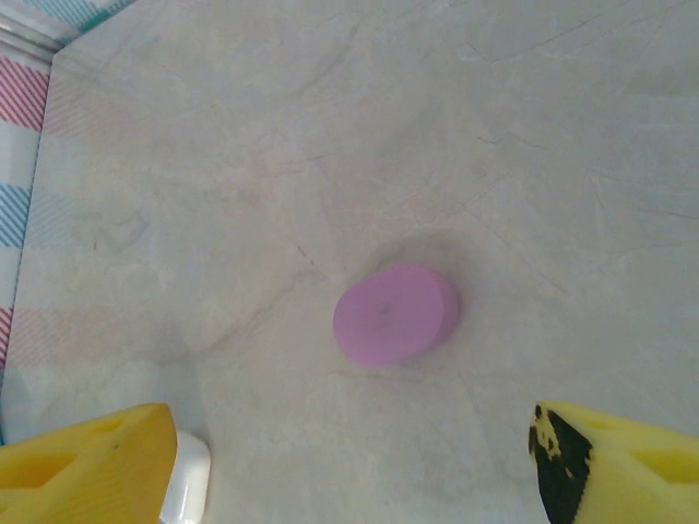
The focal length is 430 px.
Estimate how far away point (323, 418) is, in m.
0.24
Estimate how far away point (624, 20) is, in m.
0.17
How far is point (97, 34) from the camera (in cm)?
50.4
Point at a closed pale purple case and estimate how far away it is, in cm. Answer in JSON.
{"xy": [394, 312], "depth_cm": 18.8}
